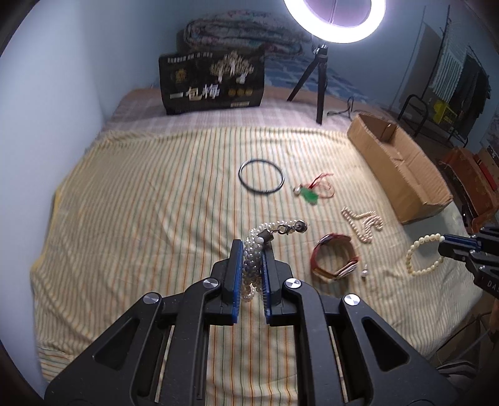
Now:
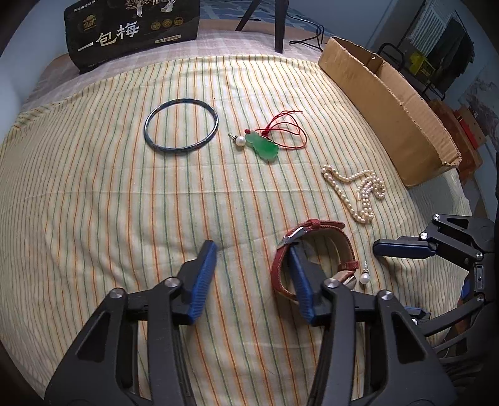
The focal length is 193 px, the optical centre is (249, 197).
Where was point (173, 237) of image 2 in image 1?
hidden
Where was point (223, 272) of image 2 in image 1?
[286, 257]
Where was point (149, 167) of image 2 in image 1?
[245, 199]
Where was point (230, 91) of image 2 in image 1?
[289, 157]
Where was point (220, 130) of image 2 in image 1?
[285, 183]
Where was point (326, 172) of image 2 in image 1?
[344, 211]
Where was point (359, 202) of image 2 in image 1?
[363, 230]
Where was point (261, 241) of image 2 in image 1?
[306, 244]
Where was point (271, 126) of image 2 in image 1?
[314, 183]
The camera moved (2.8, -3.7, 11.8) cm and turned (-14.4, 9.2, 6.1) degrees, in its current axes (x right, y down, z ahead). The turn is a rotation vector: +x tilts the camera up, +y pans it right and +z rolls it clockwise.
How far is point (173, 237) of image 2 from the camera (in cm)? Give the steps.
Same point in image 1: hidden, so can't triangulate
Estimated depth ≈ 11.8 cm
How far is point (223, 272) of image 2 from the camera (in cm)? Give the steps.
Same point in image 1: (286, 257)
Lens distortion: too large to triangulate
Estimated depth ≈ 11.6 cm
